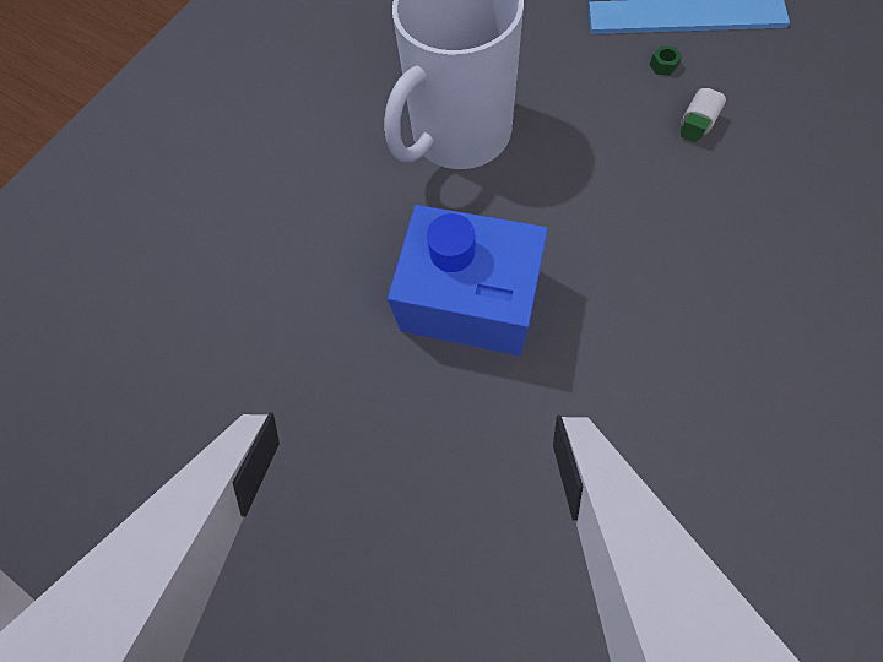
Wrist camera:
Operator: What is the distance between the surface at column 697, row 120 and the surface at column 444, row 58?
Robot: Roughly 19.8 cm.
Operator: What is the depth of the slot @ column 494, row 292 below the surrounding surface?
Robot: Roughly 0.4 cm.
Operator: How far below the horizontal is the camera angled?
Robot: Roughly 70 degrees.
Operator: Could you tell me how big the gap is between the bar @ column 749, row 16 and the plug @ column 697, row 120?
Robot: Roughly 7.7 cm.
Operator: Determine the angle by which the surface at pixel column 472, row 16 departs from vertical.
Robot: Roughly 0 degrees.
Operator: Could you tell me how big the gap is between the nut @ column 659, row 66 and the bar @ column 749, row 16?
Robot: Roughly 2.6 cm.
